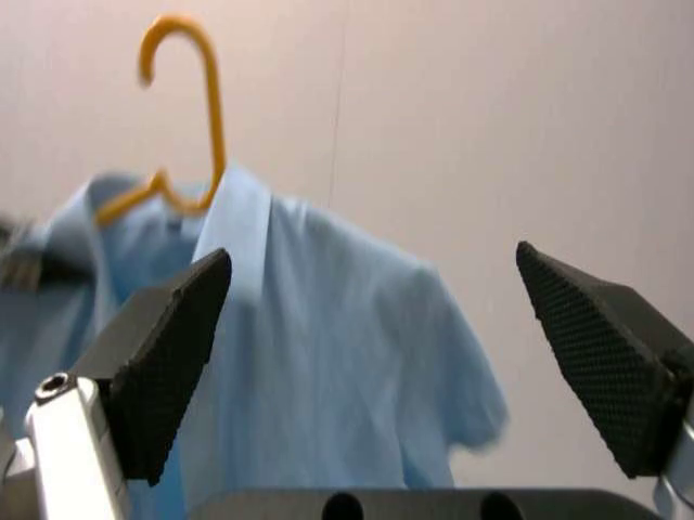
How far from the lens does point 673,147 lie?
1.843 ft

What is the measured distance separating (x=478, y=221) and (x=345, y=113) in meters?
0.332

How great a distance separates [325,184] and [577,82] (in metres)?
0.489

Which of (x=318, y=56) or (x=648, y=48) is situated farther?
(x=318, y=56)

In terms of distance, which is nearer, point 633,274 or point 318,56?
point 633,274

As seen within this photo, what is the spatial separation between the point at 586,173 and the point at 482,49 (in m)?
0.256

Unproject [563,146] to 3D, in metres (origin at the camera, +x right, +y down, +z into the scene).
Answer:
(0.388, -0.154, 0.615)

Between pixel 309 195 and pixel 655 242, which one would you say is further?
pixel 309 195

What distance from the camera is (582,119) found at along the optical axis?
0.609 metres

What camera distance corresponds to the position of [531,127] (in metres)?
0.636

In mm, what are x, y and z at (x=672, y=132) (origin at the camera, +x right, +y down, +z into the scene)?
(534, -159, 564)

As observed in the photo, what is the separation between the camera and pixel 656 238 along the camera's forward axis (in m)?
0.552

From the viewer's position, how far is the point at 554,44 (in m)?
0.628

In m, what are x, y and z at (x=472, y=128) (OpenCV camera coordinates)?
(0.246, -0.194, 0.672)

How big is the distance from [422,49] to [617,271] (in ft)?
1.521

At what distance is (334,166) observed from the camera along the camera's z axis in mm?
765

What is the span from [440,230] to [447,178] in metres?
0.077

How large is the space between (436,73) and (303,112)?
0.983 ft

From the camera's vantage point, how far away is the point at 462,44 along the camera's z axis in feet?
2.244

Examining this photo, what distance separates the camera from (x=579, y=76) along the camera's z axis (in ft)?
2.008

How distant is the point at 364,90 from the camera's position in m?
0.754
